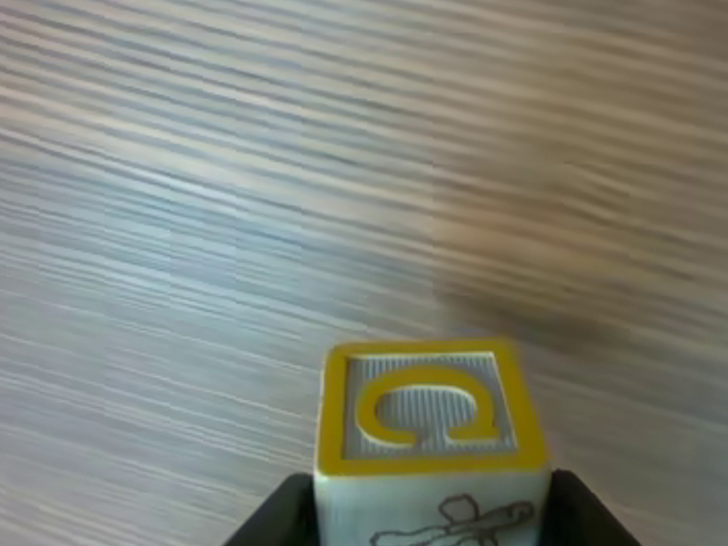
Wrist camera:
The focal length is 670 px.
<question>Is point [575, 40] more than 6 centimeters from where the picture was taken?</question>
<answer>Yes.</answer>
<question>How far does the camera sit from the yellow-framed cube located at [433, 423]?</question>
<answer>Around 8.8 centimeters.</answer>
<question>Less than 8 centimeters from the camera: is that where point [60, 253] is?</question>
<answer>No.</answer>
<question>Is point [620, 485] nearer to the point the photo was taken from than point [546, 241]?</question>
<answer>No.</answer>
